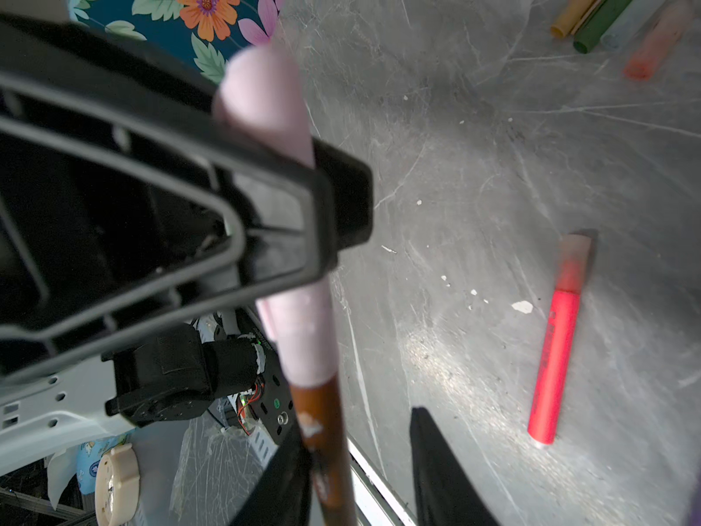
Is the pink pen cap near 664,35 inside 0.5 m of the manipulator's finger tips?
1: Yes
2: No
1
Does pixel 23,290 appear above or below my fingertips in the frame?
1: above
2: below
1
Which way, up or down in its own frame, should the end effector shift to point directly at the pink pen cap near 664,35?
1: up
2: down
1
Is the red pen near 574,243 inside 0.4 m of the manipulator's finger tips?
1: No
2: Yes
2
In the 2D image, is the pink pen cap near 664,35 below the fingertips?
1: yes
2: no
2
